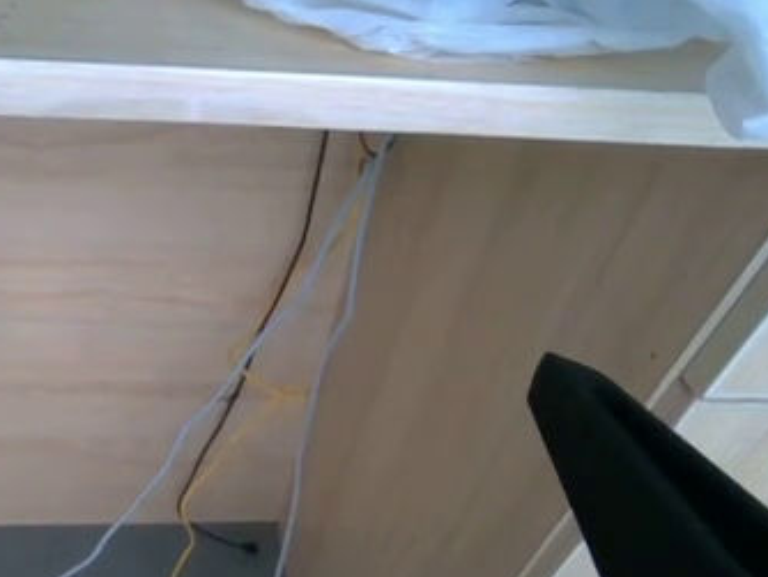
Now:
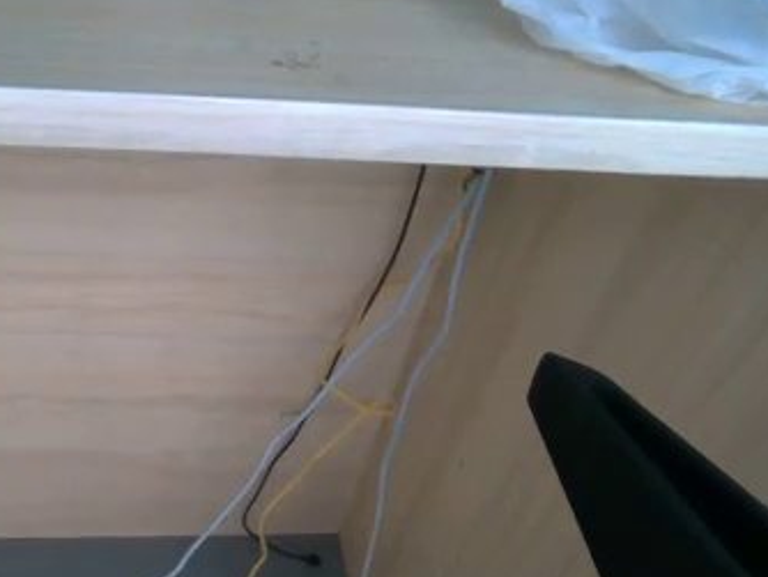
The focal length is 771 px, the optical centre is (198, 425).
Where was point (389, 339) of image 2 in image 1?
[307, 324]
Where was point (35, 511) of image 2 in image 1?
out of view
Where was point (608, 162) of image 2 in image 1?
[253, 110]
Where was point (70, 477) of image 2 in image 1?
[2, 463]
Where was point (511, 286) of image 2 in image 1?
[403, 268]
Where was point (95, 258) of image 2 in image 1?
[4, 243]
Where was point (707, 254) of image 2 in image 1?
[546, 228]
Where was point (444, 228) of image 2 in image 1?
[347, 212]
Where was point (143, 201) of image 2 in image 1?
[46, 186]
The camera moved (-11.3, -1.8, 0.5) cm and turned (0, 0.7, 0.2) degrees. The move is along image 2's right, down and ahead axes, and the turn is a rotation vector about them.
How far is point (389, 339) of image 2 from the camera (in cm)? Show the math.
Match in image 1: (307, 324)
Lens distortion: small
With the camera's turn undone = (307, 324) rotated by (0, -0.7, -0.2) degrees = (297, 324)
Disparity in x = 297 - 389 = -92 px
Pixels from centre = 297 - 198 = 99 px
Depth = (focal length * move right - pixels from centre * move ahead) / disparity = (771 * (-11.3) - 99 * 0.5) / (-92) = (-8712.3 - 49.5) / (-92) = -8761.8 / (-92) = 95.2 cm
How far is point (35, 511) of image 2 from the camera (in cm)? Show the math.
Match in image 1: out of view, so can't triangulate
Depth by eye: about 113.8 cm
